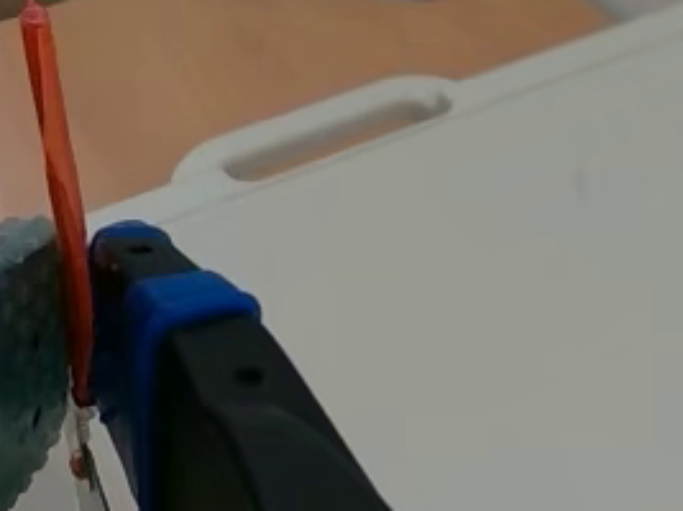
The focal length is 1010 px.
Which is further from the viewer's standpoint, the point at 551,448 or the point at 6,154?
the point at 6,154

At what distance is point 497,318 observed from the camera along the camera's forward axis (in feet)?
1.190

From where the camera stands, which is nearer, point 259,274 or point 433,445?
point 433,445

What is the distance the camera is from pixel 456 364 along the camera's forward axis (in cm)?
34.9

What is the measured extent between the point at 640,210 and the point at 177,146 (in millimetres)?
407

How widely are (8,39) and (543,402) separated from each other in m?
0.615

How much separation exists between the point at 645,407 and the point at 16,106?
0.558 meters

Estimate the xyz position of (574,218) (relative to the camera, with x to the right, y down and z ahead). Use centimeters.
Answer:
(8.6, -1.4, 39.5)

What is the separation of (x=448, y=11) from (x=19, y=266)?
772 mm

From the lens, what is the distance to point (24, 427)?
11.2cm

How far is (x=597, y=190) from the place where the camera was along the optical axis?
0.405 m

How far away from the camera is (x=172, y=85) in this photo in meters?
0.773

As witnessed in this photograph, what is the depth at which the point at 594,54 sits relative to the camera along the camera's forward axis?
0.456m

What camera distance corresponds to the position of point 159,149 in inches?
28.58

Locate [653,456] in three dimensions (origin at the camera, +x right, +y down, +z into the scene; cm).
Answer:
(9.5, 6.2, 33.0)

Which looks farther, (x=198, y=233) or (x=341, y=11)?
(x=341, y=11)

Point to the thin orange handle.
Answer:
[54, 139]

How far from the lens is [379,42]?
0.814 meters
